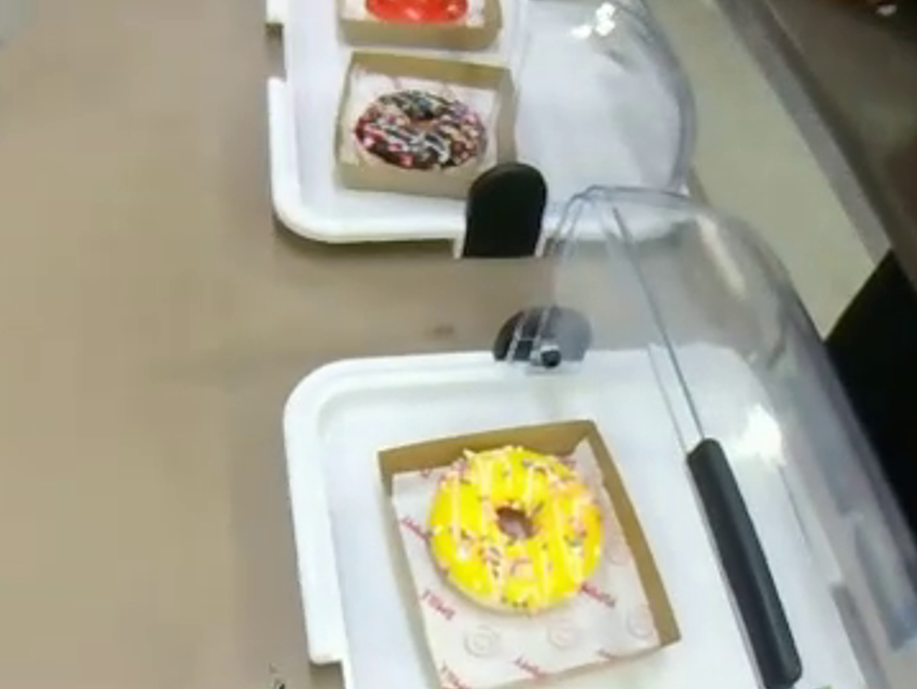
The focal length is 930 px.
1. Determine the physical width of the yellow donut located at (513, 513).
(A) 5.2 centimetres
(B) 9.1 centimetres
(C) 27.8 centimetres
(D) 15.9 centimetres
(B)
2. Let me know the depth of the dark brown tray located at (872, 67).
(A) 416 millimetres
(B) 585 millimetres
(B)
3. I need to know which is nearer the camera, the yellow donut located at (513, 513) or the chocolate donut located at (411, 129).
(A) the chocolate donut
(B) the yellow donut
(B)
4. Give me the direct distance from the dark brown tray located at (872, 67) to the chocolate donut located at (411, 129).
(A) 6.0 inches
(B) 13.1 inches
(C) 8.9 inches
(B)
